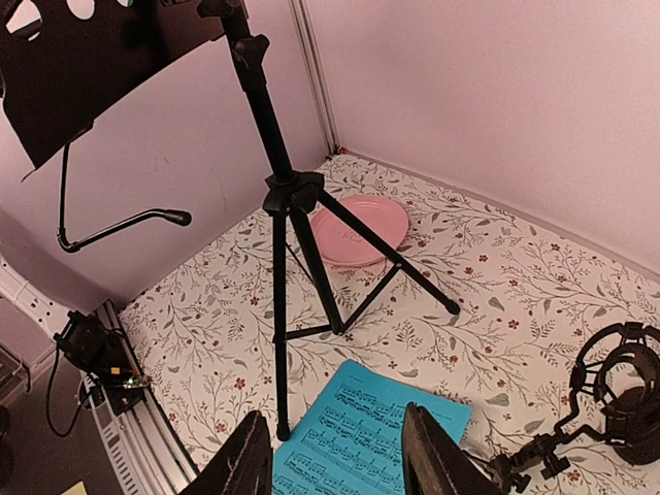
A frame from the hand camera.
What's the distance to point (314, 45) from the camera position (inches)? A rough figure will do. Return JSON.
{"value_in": 31}
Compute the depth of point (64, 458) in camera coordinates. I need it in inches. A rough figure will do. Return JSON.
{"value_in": 17}
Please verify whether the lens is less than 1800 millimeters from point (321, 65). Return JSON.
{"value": true}
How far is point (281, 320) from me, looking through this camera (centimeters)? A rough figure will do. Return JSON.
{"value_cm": 37}
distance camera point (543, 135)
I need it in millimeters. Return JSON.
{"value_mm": 515}
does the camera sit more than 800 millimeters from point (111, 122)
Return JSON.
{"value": false}
